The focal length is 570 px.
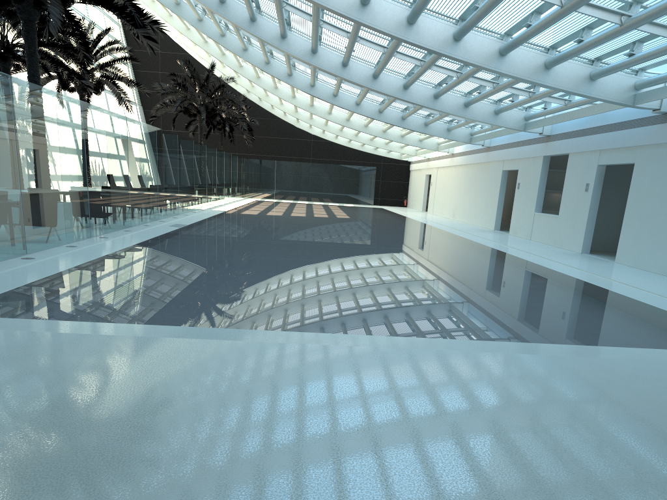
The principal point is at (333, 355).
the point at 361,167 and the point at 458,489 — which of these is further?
the point at 361,167

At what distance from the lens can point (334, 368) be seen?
4.51m

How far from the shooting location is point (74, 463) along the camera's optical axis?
9.25 ft

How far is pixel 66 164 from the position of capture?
10507 mm

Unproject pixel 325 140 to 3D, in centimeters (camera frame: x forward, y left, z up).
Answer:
(4049, 58, 1536)

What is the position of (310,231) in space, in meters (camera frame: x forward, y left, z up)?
(17.28, 0.70, 3.78)

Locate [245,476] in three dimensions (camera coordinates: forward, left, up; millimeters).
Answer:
(2799, 435, -598)

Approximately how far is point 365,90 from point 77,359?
17662 mm

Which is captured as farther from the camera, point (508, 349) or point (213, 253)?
point (213, 253)

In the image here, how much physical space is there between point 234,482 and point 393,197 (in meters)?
41.3

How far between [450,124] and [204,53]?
57.4 ft

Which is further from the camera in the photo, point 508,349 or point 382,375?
point 508,349

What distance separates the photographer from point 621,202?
15895mm

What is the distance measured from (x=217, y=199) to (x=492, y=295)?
2264 cm

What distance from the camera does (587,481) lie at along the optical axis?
2.97 meters

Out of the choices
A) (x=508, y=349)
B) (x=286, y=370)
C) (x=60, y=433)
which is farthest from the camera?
(x=508, y=349)

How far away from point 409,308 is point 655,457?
4114 millimetres

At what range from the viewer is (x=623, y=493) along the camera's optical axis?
9.42 ft

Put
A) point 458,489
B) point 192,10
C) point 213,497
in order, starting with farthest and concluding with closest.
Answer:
point 192,10
point 458,489
point 213,497

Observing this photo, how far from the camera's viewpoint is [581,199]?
604 inches

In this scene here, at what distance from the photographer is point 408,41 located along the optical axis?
36.4ft

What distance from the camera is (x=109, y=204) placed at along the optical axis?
509 inches

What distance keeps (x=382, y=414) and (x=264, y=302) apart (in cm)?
366
